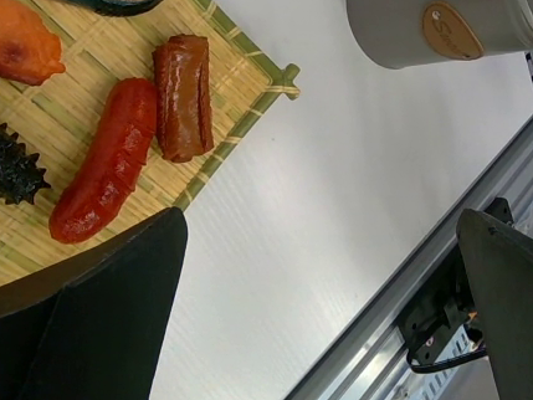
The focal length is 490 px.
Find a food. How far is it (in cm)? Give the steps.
Location: (182, 59)
Edge pixels: (180, 35), (186, 161)
Size in pixels = sqrt((186 - 180)**2 + (161 - 35)**2) = 126 px
True size ~ 7.3 cm
Depth = focal length * true size / size in pixels = 490 * 7.3 / 126 = 28.4 cm
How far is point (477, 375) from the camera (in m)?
0.540
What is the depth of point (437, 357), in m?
0.475
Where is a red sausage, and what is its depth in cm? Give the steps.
Location: (107, 177)
Edge pixels: (73, 242), (151, 82)
Size in pixels = sqrt((151 - 73)**2 + (242 - 82)**2) = 178 px
True size ~ 9.3 cm
Depth = focal length * true size / size in pixels = 490 * 9.3 / 178 = 25.6 cm
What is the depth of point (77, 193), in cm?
24.3
